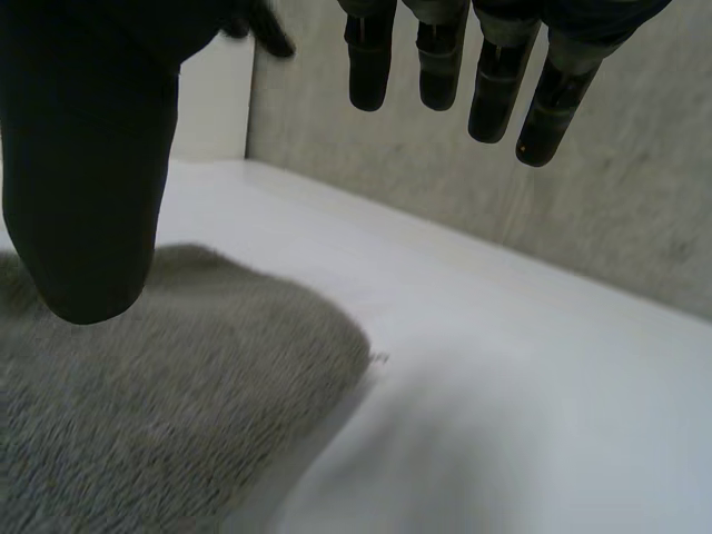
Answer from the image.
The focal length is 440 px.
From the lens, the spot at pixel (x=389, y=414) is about 262 mm away.
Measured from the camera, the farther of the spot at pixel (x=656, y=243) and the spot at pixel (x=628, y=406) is the spot at pixel (x=656, y=243).
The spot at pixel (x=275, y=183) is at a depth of 765 mm.
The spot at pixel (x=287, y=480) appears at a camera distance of 206 mm.
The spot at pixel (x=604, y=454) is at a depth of 264 mm.
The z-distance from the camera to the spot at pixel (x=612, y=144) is 550 mm.
